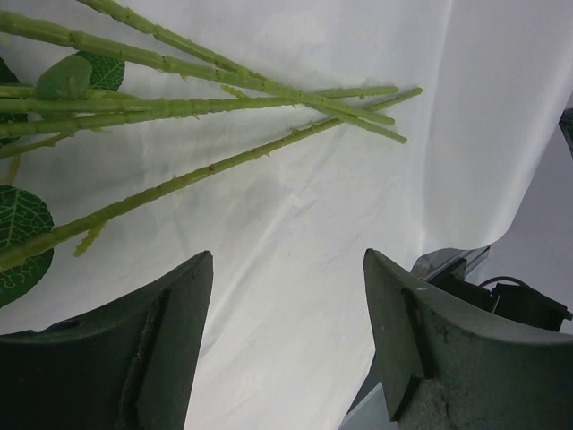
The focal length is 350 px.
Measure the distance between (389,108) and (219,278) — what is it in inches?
7.81

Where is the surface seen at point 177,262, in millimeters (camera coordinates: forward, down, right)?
(174, 23, -57)

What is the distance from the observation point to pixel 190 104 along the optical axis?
143 mm

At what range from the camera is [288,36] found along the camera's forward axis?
0.190 m

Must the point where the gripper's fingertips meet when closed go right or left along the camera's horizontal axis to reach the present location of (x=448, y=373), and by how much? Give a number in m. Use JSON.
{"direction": "right", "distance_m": 0.034}

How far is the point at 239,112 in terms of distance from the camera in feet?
0.583

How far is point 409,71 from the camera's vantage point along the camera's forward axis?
11.89 inches

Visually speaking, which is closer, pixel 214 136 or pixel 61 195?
pixel 61 195

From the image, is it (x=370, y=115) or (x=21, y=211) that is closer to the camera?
(x=21, y=211)

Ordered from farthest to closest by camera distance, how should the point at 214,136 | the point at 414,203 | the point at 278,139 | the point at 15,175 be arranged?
the point at 414,203
the point at 278,139
the point at 214,136
the point at 15,175

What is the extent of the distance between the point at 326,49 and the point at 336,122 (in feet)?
0.148

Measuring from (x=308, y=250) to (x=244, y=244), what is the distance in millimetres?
65

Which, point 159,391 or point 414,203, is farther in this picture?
point 414,203

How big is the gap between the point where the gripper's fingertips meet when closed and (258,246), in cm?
6.9

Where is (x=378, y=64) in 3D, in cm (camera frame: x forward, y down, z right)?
(26.3, -11.5, 6.5)

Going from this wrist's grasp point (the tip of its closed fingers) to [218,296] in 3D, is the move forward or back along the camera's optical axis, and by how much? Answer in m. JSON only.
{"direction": "forward", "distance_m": 0.052}

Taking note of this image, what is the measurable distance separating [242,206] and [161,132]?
0.063 meters

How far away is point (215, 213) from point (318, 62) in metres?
0.112

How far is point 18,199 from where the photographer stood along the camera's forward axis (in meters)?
0.109

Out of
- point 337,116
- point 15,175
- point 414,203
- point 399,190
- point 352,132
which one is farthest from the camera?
point 414,203

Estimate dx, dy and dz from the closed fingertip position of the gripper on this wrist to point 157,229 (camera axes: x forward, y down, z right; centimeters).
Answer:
(1.2, -1.2, -6.0)

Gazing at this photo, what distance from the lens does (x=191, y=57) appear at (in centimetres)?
15.1

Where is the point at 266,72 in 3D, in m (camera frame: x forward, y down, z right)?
(0.184, -0.076, -0.013)

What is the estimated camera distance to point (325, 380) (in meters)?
0.328

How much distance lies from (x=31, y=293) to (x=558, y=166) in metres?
0.813

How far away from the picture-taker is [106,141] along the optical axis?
0.135m

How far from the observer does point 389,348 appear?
0.368ft
